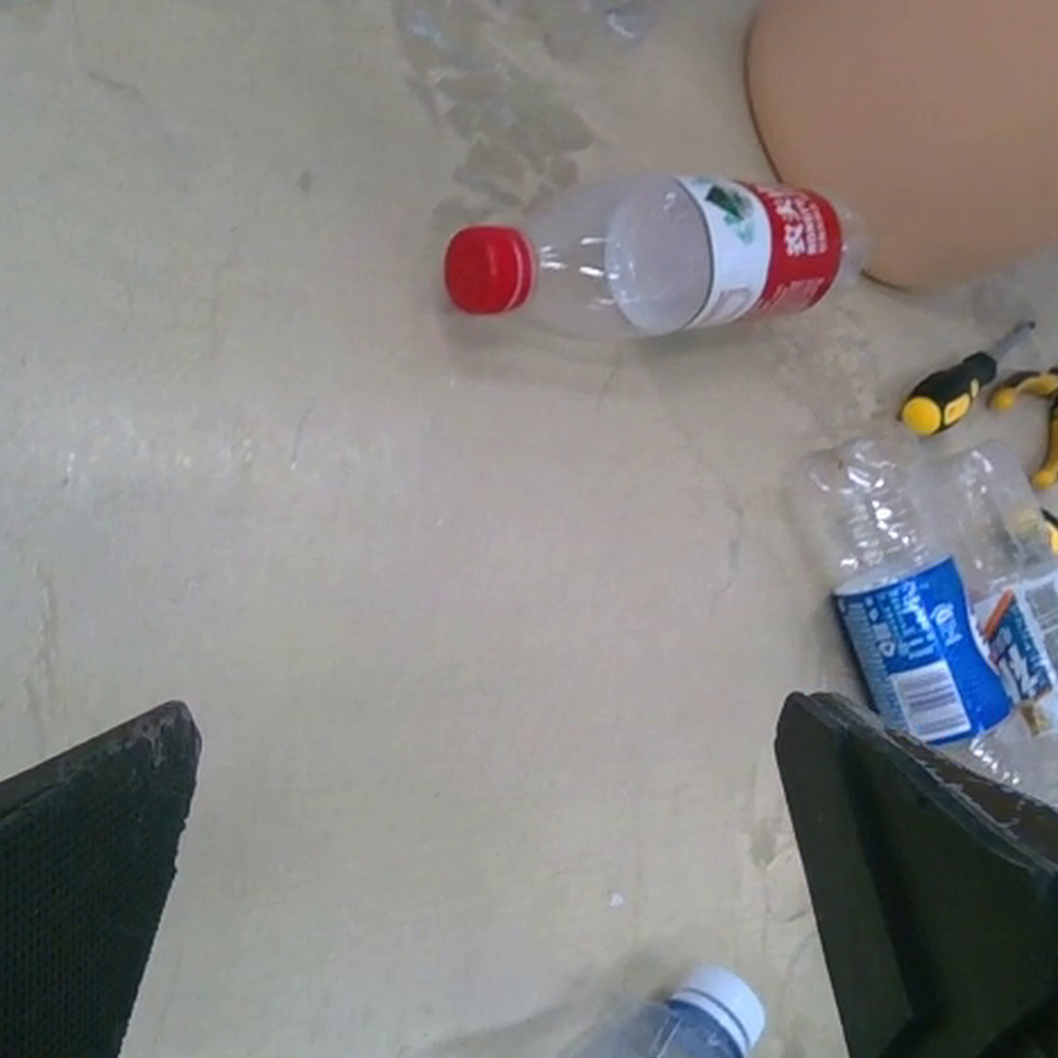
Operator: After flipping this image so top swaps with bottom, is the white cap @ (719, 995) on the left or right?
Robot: Right
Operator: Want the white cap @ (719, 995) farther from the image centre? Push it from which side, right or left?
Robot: Left
